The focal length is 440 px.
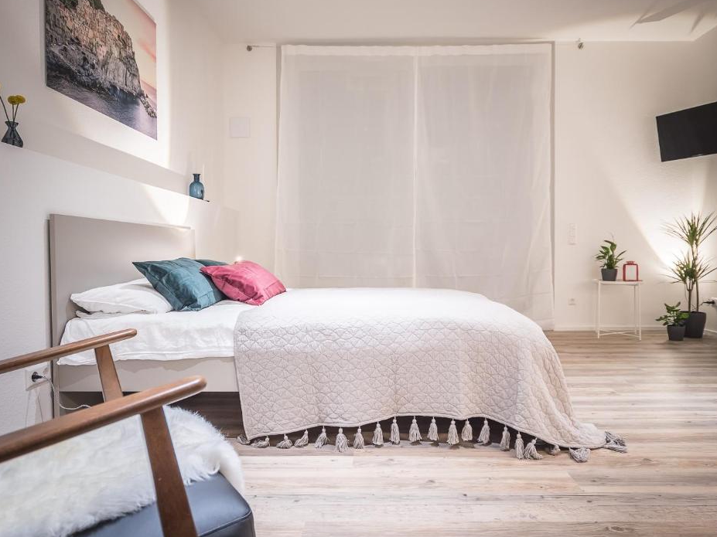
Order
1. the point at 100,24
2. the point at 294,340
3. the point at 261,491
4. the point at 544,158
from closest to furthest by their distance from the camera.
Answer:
1. the point at 261,491
2. the point at 294,340
3. the point at 100,24
4. the point at 544,158

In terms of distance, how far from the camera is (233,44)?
463 centimetres

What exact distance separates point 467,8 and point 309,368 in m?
3.59

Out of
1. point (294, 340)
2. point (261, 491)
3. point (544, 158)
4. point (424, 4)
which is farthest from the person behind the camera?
point (544, 158)

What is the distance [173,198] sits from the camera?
10.2 ft

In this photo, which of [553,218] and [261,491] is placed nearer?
[261,491]

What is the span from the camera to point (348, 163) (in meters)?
4.60

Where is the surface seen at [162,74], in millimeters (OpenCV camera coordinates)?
(-1469, -1452, 3260)

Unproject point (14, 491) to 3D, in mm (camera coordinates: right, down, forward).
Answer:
(-705, 456, 908)

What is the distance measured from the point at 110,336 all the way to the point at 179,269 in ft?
3.89

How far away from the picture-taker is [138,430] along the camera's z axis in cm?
116

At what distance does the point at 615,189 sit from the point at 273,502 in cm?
465

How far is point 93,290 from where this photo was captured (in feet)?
6.92

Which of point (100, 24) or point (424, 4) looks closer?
point (100, 24)

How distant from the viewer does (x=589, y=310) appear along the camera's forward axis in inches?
186

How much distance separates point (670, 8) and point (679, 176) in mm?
1657

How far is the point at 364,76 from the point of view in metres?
4.58

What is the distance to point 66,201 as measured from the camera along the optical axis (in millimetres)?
2018

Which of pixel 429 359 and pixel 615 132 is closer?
pixel 429 359

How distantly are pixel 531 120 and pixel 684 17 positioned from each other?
1557mm

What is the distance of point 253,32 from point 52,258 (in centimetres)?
341

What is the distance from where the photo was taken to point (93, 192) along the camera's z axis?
7.31ft

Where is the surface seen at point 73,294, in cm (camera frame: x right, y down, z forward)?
(-133, 12, 205)
